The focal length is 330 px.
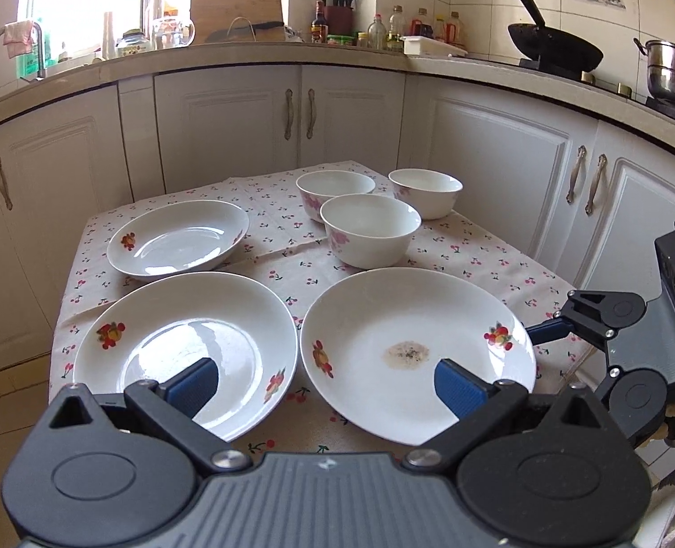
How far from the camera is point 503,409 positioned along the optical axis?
0.078 metres

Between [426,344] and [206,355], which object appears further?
[426,344]

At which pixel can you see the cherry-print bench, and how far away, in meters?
[486, 260], 0.395 meters

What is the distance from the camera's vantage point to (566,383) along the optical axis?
240 mm

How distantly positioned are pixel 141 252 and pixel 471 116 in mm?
867

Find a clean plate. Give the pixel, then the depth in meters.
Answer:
(185,347), 0.247 meters

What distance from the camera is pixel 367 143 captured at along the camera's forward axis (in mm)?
1012

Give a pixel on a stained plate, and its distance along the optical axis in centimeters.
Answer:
[417,353], 26.0 centimeters

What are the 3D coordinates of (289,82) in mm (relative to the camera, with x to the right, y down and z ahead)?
(-123, -511, 775)

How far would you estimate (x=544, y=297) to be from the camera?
13.18 inches

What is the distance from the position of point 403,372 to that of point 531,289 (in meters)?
0.216

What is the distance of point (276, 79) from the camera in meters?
0.752

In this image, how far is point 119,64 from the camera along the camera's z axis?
485 mm

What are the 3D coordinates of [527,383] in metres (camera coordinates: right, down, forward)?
(0.137, 0.077, 0.201)

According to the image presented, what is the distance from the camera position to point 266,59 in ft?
2.191

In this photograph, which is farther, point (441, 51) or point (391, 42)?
point (391, 42)

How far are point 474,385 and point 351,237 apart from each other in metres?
0.231

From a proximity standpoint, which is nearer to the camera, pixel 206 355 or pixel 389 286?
pixel 206 355

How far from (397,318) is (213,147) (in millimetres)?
698

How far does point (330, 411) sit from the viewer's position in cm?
22.0
